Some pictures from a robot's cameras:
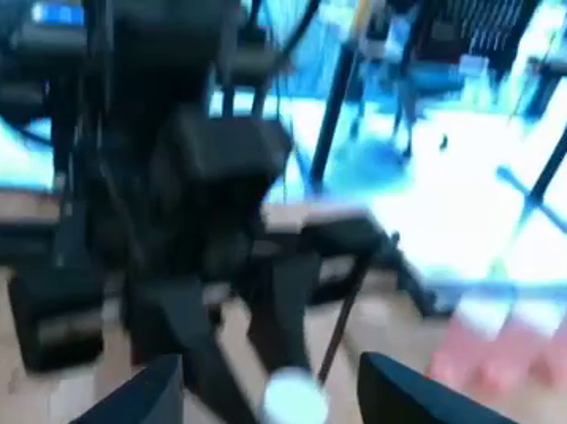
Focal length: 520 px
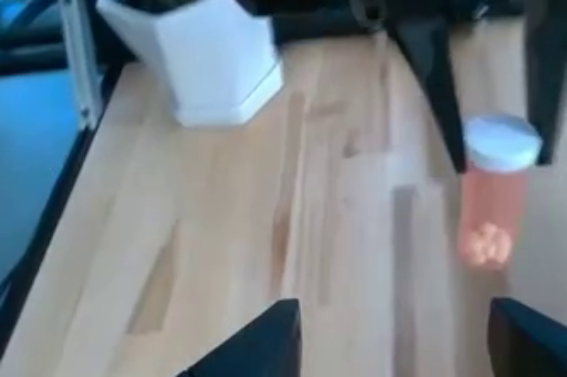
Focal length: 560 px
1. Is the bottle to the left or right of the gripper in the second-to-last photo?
right
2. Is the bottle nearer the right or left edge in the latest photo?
right
